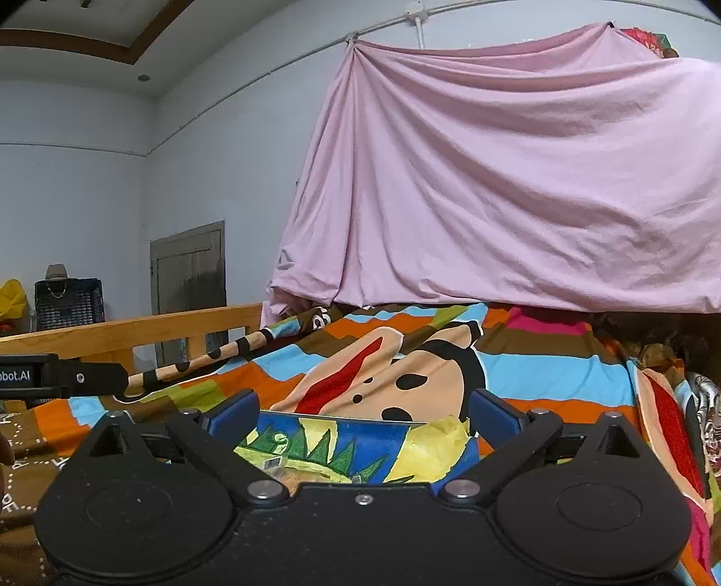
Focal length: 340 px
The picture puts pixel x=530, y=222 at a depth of 0.57 metres.
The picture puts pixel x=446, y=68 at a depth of 0.70 metres.
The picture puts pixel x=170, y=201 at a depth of 1.78 metres.
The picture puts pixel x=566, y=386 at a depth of 0.41 metres.
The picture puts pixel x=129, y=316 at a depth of 1.98 metres.
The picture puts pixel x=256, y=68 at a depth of 1.34 metres.
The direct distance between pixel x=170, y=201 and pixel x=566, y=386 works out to 2.19 metres.
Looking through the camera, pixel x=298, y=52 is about 1.20 metres away.
